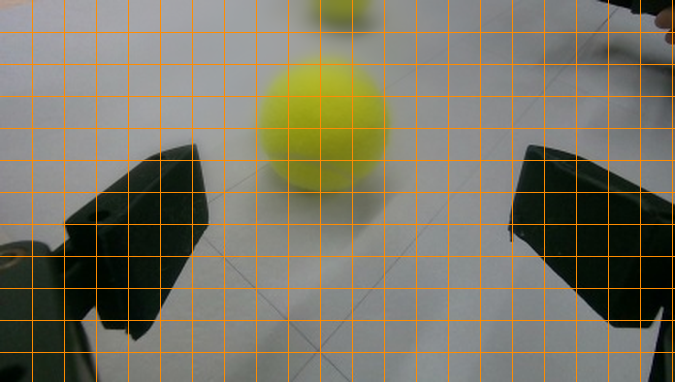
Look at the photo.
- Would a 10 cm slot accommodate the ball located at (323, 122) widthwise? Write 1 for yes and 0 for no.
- 1
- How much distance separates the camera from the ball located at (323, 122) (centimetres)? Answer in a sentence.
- The ball located at (323, 122) is at a depth of 14.7 cm.
